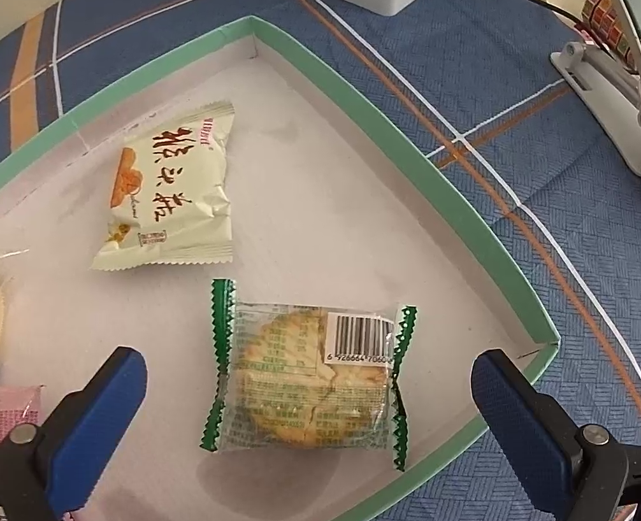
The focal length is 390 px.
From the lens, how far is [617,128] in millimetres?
194

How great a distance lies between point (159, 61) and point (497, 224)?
0.198 meters

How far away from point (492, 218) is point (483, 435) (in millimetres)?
100

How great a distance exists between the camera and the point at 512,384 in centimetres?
8.6

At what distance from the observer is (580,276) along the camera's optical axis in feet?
0.534

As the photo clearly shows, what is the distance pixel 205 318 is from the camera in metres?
0.161

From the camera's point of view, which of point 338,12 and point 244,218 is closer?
point 244,218

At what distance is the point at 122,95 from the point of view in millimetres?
187

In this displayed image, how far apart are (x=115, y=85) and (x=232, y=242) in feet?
0.377

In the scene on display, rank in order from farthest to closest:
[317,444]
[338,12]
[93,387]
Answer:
[338,12]
[317,444]
[93,387]

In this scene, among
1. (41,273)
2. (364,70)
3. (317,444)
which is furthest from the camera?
(364,70)

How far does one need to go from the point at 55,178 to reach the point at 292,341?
176 millimetres

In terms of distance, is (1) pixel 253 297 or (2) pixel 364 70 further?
(2) pixel 364 70

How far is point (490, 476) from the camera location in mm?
133

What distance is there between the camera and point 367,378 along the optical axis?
0.129 meters

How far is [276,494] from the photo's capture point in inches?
5.27

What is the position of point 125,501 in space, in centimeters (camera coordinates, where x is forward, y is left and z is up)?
(13.0, 8.2, -10.6)

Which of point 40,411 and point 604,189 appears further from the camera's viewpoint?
point 604,189

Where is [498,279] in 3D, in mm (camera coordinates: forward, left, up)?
(145, -71, -8)

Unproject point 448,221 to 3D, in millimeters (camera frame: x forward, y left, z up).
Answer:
(157, -54, 16)

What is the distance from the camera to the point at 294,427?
122 mm

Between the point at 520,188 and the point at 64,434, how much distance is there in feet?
0.685

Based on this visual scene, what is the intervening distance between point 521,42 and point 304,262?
0.231 m
